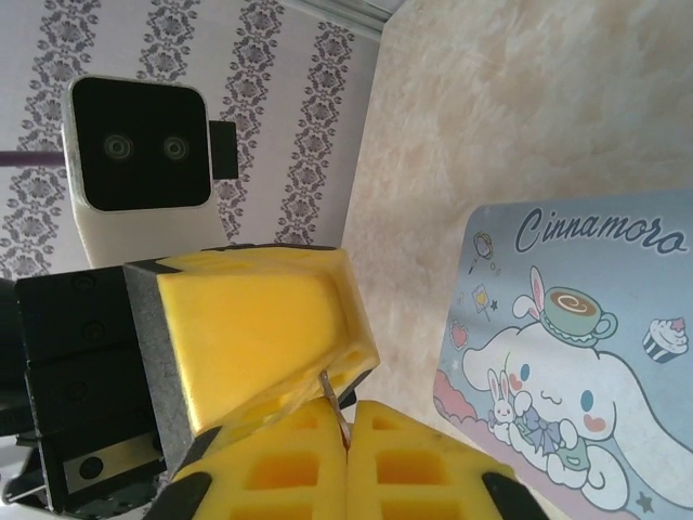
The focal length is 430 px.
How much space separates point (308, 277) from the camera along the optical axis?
8.4 centimetres

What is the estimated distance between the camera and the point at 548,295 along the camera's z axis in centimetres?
19.4

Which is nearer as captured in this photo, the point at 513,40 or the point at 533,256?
the point at 533,256

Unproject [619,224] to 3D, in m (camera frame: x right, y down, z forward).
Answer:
(0.108, -0.016, 0.166)

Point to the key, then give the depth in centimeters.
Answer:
(334, 401), 8.8 centimeters

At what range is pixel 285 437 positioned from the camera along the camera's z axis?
7.5cm

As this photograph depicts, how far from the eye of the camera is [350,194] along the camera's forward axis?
2.615ft

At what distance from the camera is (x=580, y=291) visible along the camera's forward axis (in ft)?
0.58

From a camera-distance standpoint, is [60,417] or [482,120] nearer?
[60,417]

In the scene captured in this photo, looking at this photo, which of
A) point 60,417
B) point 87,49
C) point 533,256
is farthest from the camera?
point 87,49

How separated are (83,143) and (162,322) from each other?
7.4cm

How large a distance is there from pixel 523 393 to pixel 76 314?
183 mm

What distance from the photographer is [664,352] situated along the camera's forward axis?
0.14m

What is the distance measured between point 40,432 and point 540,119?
353mm

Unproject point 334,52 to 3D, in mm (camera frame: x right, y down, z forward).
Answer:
(-23, -384, 768)

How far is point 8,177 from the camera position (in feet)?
2.04

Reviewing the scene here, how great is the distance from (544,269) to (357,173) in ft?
1.81

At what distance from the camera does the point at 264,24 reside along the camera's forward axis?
2.377 ft
